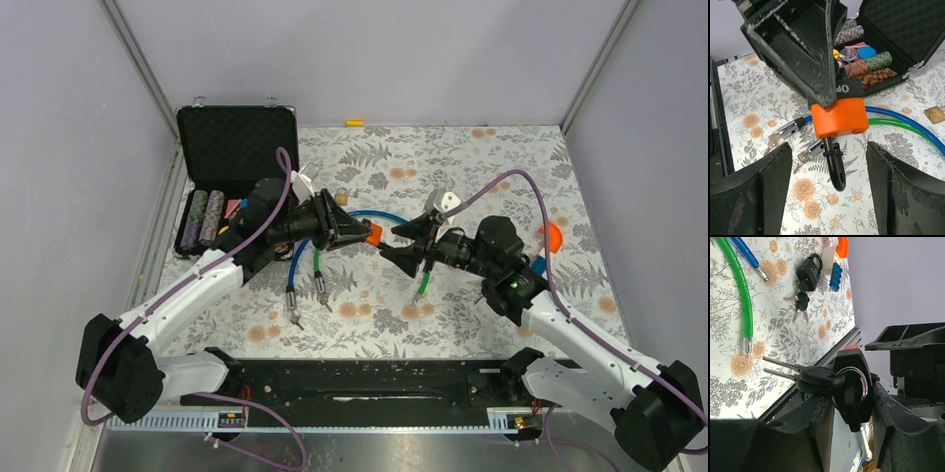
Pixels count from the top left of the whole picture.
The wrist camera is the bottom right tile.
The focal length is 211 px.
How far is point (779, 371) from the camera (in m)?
0.431
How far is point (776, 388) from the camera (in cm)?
42.6
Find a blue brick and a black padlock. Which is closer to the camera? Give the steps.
Blue brick: pixel (836, 279), depth ~ 52.5 cm
Black padlock: pixel (809, 269), depth ~ 46.2 cm
Compare the depths: 46.2 < 52.5
Closer to the camera: black padlock
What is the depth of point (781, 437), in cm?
4.5
